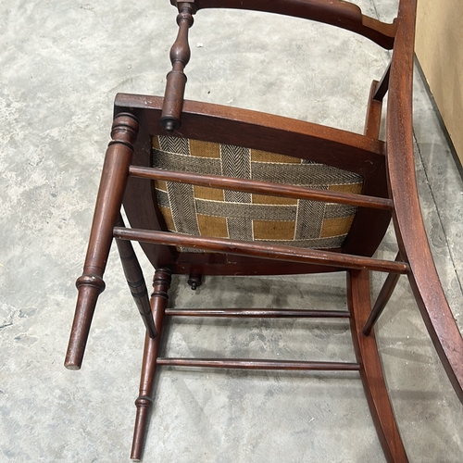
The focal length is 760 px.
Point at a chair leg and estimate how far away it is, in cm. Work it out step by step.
Location: (102, 231)
Endpoints: (70, 369), (128, 115)
Span in pixels = sqrt((128 - 70)^2 + (369 - 115)^2) = 261 px
Real span ≈ 36.0 cm
Distance from the camera = focal length * real span / span in pixels = 760 * 36.0 / 261 = 104.8 cm
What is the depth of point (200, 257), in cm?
146.7
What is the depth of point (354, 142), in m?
1.112
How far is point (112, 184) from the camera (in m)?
1.071
